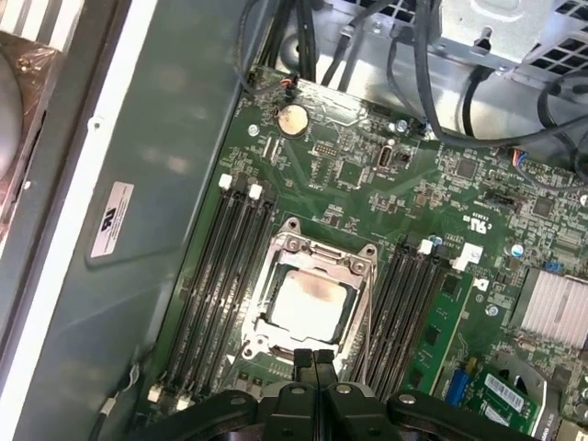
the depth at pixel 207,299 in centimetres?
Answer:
25 centimeters
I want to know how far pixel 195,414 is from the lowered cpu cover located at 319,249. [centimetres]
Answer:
16 centimeters
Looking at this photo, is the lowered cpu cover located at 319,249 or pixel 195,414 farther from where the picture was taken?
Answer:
the lowered cpu cover located at 319,249
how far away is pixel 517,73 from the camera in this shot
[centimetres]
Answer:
26 centimeters
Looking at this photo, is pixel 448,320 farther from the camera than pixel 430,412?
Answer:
yep
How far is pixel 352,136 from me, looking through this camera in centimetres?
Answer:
25 centimeters
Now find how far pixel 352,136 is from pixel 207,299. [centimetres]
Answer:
15 centimeters
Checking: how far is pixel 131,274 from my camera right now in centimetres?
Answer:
18 centimeters
